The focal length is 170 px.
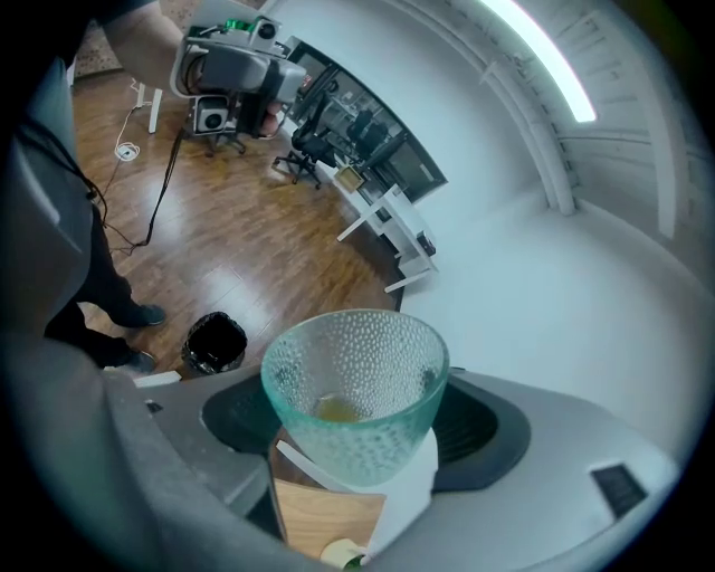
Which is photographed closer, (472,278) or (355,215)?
(472,278)

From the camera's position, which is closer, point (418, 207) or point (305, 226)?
point (305, 226)

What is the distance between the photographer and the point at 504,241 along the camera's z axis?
137.8cm

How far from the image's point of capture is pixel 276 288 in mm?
1131

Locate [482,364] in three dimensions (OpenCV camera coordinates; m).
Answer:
(0.756, 0.483, 0.832)

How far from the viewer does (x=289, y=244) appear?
1364 millimetres

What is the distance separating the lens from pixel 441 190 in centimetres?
182.0

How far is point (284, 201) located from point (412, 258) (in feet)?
5.64

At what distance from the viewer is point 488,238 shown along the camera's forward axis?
161.1cm

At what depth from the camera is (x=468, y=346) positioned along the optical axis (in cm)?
99.3

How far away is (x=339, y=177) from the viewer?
7.746 feet

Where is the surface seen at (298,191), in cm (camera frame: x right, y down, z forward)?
(-64.3, -104.0, 171.3)

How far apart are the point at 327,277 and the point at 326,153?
1.39 m

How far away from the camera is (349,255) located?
1.84 meters

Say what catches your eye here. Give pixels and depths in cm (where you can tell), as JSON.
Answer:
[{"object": "pale green dimpled glass cup", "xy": [355, 391]}, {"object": "bin", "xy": [216, 342], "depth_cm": 67.2}, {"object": "little yellowish matter", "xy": [332, 411]}]

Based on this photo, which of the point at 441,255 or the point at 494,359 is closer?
the point at 494,359

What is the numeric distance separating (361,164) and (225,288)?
8.618 ft

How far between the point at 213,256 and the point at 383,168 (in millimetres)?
2579
